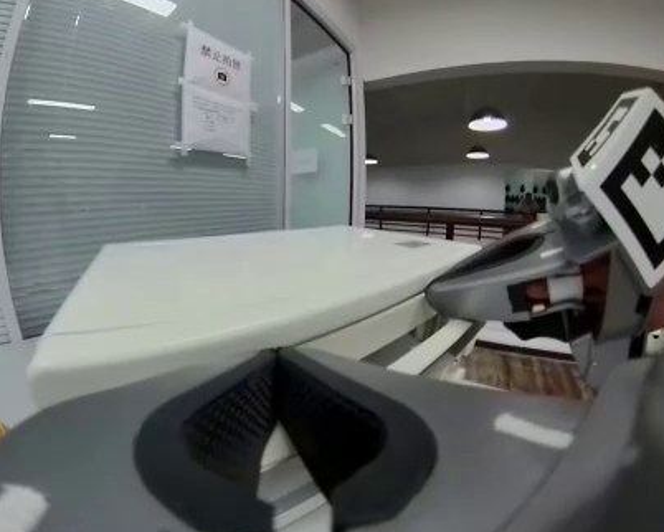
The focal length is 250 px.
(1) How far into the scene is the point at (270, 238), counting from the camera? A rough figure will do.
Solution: 294 mm
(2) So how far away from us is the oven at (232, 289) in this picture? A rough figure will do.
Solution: 135 mm
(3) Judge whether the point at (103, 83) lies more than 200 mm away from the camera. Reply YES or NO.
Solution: YES
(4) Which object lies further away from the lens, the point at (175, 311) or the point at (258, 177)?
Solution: The point at (258, 177)
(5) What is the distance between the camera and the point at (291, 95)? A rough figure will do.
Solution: 1014 mm
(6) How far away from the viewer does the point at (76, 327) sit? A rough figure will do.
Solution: 79 mm
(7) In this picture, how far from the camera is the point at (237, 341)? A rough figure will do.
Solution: 107 mm
